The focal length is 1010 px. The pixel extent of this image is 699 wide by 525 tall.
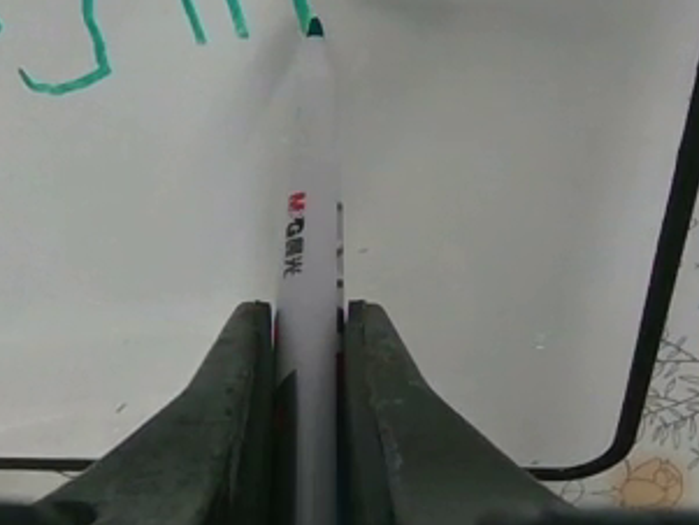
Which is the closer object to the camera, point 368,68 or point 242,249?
point 368,68

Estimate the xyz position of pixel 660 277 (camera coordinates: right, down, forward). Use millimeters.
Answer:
(75, 3, 245)

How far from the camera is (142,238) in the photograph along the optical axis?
0.242m

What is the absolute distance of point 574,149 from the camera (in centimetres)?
21.9

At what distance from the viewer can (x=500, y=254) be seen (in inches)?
9.59

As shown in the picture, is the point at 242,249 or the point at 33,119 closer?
the point at 33,119

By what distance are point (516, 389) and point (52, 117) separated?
14.4 centimetres

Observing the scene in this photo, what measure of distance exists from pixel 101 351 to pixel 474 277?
0.340 ft

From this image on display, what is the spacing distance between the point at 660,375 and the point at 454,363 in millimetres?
84

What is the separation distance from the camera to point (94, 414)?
29.4 centimetres

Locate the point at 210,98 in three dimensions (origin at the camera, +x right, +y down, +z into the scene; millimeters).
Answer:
(-30, -35, 212)

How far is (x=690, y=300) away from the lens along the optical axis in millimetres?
320

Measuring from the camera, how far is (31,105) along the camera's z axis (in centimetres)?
21.4

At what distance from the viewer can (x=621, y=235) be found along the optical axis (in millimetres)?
237

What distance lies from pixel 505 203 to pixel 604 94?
36mm

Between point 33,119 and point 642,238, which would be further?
point 642,238

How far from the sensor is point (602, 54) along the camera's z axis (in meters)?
0.201

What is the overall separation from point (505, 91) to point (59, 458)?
184 millimetres

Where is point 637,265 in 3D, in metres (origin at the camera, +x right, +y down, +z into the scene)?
(0.069, 0.001, 0.244)

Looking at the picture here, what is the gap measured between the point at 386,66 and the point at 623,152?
56mm

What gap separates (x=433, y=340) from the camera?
266 mm
